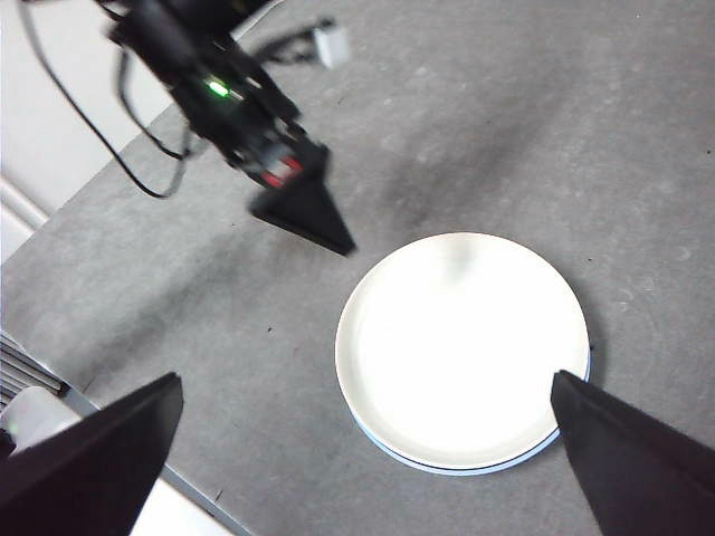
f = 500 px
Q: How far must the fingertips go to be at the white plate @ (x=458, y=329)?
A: approx. 13.1 inches
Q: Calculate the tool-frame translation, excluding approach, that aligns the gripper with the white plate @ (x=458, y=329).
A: right 3.2 inches, down 5.6 inches
